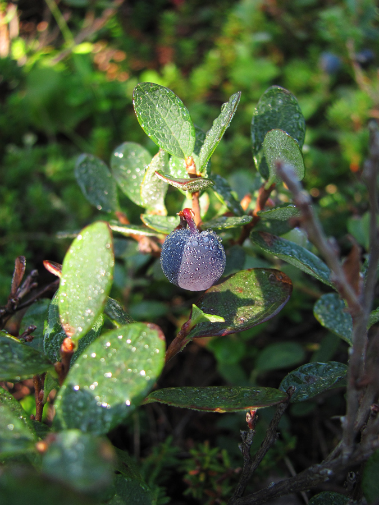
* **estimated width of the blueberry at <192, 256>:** 0.8 centimetres
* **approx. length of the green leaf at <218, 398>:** 1.7 centimetres
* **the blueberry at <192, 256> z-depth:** 6.6 centimetres
